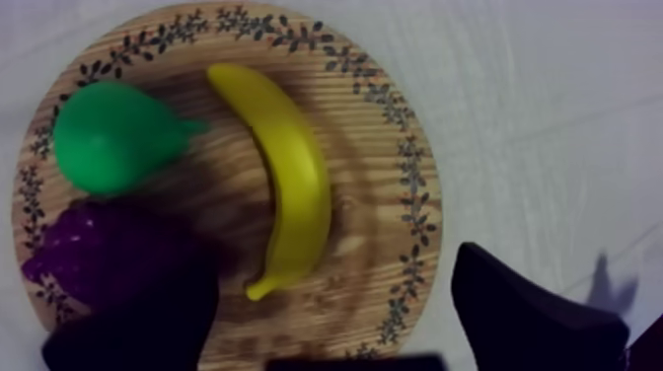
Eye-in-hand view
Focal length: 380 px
Say whether the banana @ (290,187) sits closer to the lens than the point at (597,202) does. Yes or no?
Yes
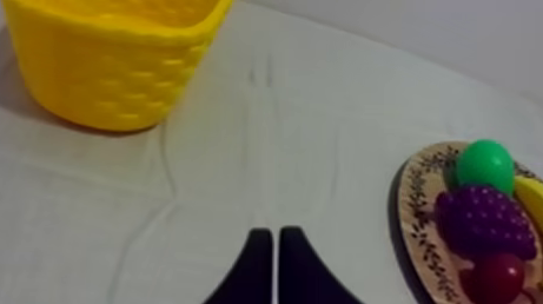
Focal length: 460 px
Say whether the point at (33,110) sits closer to the lens than the point at (80,58) does. Yes or no?
No
